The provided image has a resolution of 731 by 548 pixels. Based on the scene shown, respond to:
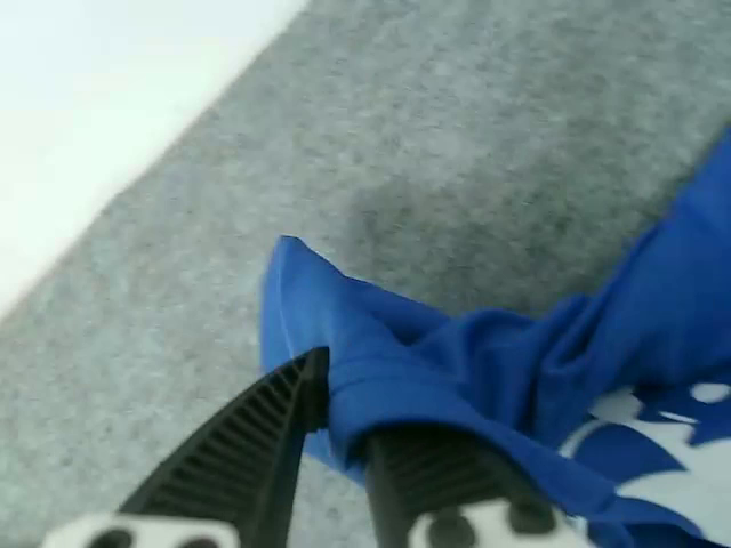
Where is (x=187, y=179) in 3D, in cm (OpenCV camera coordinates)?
(-10.5, -5.7, 30.9)

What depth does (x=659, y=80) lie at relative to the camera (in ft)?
0.668

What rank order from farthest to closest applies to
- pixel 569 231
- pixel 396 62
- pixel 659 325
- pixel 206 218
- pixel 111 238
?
pixel 111 238
pixel 206 218
pixel 396 62
pixel 569 231
pixel 659 325

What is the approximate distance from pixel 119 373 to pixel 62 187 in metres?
0.118

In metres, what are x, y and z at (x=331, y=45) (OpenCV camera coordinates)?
(-0.017, -0.127, 0.285)

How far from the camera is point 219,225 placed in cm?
28.9

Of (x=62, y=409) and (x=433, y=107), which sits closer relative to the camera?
(x=433, y=107)

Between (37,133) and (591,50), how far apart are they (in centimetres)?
28.0

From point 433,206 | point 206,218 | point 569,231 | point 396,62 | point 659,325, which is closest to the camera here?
point 659,325

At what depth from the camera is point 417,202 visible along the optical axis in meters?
0.238

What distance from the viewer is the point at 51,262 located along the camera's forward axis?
1.128 ft

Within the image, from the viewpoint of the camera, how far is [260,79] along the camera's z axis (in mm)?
302

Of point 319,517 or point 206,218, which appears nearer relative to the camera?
point 319,517

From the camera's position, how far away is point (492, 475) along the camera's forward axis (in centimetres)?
8.6

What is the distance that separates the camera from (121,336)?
0.990 feet

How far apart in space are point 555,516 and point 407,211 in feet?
0.581

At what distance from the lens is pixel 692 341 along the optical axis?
0.521 ft

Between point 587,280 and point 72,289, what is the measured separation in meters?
0.302

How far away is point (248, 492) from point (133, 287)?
254 millimetres

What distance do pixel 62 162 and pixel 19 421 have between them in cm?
16.5

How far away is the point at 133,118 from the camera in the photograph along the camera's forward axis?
30.0 cm

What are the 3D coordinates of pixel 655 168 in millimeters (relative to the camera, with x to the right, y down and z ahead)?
(111, -40, 197)

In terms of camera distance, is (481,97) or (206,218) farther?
(206,218)
